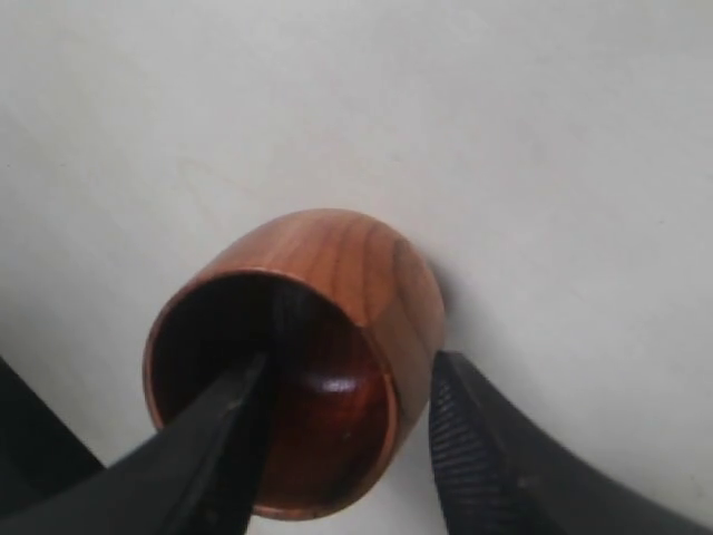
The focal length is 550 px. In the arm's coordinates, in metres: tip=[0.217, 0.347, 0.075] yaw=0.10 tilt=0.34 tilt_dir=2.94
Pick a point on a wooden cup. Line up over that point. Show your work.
Wooden cup: at (340, 279)
Going straight down, the gripper lands at: (423, 278)
Error right in the image ≈ -0.006 m
Error up in the image ≈ 0.022 m
Image right, in the arm's axes = (cos(yaw), sin(yaw)) = (cos(0.10), sin(0.10)) = (0.995, 0.100)
Image up, in the arm's axes = (-sin(yaw), cos(yaw)) = (-0.100, 0.995)
Move = error right × image right + error up × image up = -0.006 × (0.995, 0.100) + 0.022 × (-0.100, 0.995) = (-0.008, 0.021) m
Target = tip + move = (0.217, 0.347) + (-0.008, 0.021) = (0.209, 0.368) m
Distance to move = √((-0.008)² + 0.021²) = 0.022 m
Already lined up (within 0.02 m)? 0.022 ≥ 0.02, so no
